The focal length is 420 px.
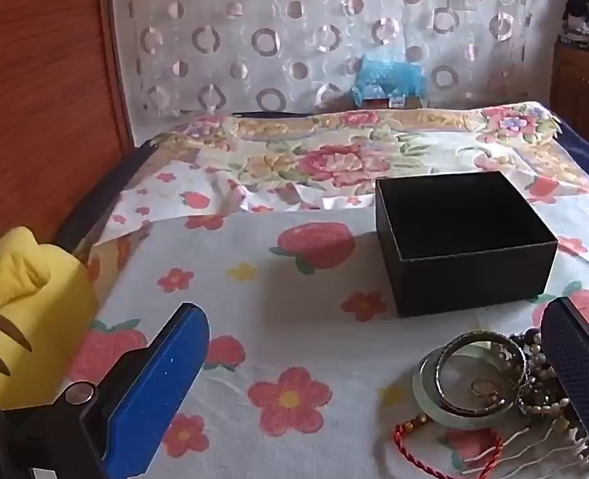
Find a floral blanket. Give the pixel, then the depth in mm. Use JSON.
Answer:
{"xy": [363, 141], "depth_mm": 1308}

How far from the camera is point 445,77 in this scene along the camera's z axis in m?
1.978

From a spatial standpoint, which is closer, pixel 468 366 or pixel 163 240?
pixel 468 366

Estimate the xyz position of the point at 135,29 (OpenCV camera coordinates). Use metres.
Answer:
(-0.912, -1.082, 1.932)

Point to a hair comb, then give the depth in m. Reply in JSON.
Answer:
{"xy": [532, 458], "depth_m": 0.193}

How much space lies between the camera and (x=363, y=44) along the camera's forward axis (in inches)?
76.98

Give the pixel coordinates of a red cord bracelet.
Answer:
(444, 451)

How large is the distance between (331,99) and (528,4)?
3.981 feet

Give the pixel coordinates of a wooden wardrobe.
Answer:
(6, 33)

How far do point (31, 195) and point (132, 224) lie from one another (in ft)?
0.928

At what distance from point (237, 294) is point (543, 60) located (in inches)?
90.76

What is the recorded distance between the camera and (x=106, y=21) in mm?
1072

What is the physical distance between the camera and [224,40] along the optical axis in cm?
196.4

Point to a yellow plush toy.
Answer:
(19, 336)

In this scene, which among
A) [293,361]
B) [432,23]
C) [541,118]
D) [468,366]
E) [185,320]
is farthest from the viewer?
[432,23]

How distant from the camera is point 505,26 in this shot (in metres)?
1.743

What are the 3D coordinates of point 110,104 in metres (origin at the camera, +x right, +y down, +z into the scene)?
(-0.609, -0.406, 1.198)

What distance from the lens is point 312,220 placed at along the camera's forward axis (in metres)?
0.441

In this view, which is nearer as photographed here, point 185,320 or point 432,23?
point 185,320

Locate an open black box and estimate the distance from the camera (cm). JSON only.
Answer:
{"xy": [465, 242], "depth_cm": 37.6}

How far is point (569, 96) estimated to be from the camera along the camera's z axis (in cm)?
175.8

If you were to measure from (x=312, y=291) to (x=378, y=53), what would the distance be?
6.427ft

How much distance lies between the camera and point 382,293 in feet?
1.106
